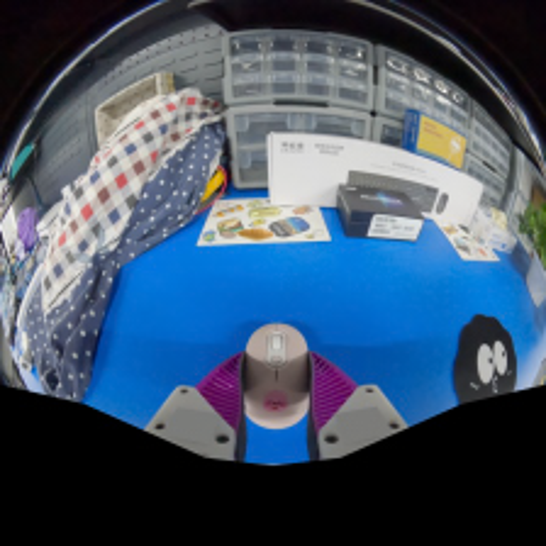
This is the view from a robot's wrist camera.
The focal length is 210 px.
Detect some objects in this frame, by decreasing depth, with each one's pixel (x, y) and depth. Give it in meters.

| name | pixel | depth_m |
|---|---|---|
| sticker sheet | [232, 223] | 0.366 |
| white keyboard box | [303, 169] | 0.342 |
| clear plastic drawer organizer | [249, 125] | 0.339 |
| clear plastic drawer organizer | [386, 130] | 0.314 |
| small black box | [364, 210] | 0.296 |

